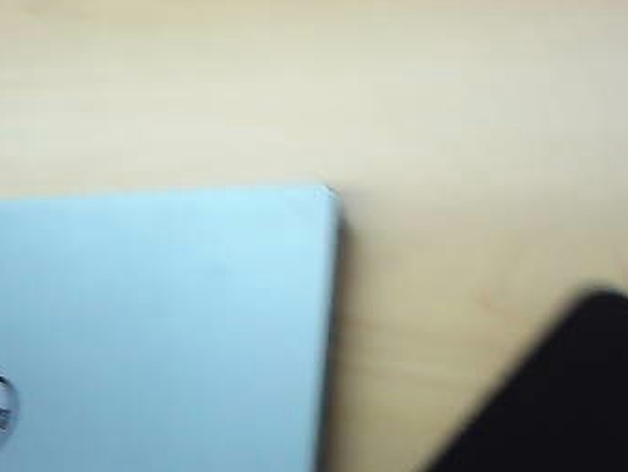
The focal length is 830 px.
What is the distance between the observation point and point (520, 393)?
32.5 centimetres

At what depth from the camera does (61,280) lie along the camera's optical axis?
400 mm

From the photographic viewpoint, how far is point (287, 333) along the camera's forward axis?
13.94 inches

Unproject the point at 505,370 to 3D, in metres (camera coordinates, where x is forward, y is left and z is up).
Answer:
(0.343, -0.077, -0.053)

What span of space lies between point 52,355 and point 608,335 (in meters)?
0.239

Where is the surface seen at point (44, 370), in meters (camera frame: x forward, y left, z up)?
(0.380, 0.123, -0.061)

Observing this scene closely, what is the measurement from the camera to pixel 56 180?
0.458 meters

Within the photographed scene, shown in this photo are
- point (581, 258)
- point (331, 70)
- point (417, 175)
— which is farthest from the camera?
point (331, 70)

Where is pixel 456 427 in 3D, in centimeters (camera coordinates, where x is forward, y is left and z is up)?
(33.9, -5.6, -7.5)

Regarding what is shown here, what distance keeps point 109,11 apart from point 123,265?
195mm

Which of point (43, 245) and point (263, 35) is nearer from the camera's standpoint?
point (43, 245)

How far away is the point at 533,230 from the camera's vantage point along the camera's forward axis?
1.200 feet

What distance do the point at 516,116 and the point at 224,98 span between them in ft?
0.507

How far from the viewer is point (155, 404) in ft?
1.171

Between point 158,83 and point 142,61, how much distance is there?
0.074 feet

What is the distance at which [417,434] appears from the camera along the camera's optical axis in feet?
1.120

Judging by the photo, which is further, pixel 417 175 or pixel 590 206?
pixel 417 175

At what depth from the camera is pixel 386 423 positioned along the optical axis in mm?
347

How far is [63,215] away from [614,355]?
263 millimetres

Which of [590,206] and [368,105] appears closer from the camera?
[590,206]

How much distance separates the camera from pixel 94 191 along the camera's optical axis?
446 mm

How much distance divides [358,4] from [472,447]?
244 mm

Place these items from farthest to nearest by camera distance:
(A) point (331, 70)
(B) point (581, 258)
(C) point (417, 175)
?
(A) point (331, 70) → (C) point (417, 175) → (B) point (581, 258)
